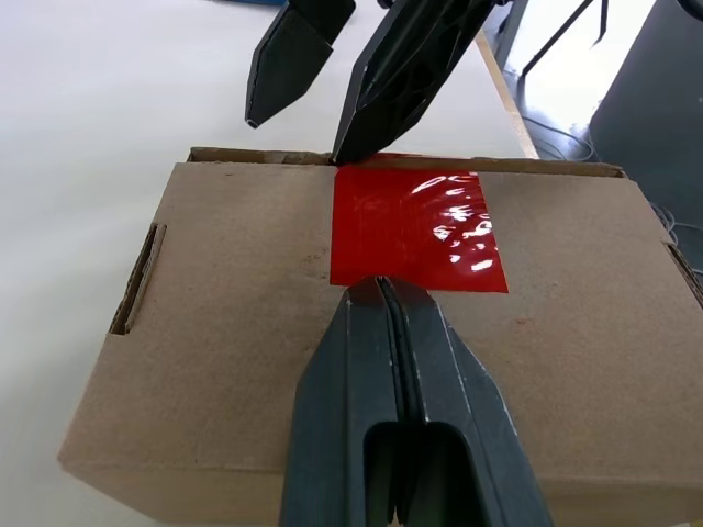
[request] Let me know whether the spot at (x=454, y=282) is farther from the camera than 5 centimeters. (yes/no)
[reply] yes
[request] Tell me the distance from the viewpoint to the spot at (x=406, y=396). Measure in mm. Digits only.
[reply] 60
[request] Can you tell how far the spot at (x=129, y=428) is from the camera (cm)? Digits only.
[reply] 8.1
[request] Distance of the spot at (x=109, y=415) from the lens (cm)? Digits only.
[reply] 8.2
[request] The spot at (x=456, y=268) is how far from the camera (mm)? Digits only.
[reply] 112
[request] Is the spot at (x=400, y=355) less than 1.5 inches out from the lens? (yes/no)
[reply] no
